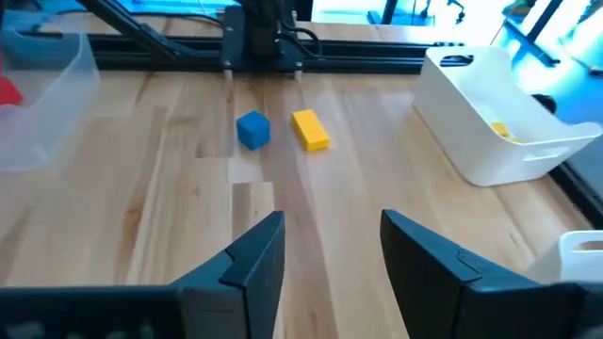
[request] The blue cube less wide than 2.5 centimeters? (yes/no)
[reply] No.
